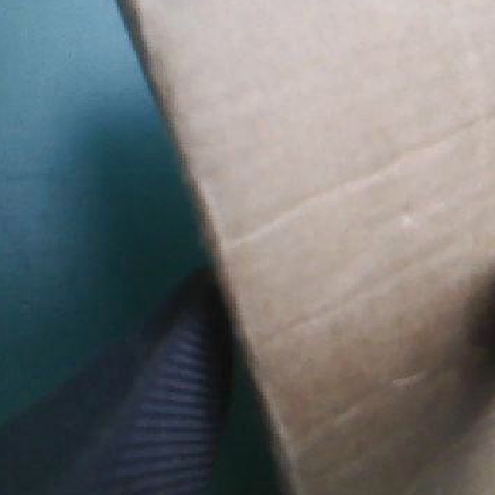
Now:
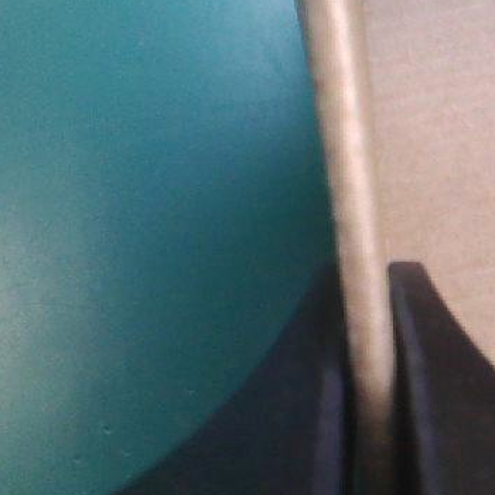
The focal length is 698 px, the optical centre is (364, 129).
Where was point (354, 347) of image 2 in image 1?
moved
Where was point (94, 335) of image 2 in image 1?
out of view
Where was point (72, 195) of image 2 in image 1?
out of view
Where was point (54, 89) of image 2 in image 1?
out of view
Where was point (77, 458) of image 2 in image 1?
out of view
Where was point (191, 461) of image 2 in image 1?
on the gripper
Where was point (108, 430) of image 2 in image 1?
out of view
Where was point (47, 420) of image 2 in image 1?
out of view
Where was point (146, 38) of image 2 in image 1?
out of view
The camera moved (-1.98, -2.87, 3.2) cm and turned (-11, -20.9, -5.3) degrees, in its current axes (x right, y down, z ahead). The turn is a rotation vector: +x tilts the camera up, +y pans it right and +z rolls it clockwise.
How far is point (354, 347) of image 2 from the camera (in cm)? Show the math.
Match in image 1: it moved, so can't triangulate
Depth ~ 9.4 cm
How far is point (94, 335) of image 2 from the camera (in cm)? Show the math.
Match in image 1: out of view, so can't triangulate
Depth ~ 24.4 cm
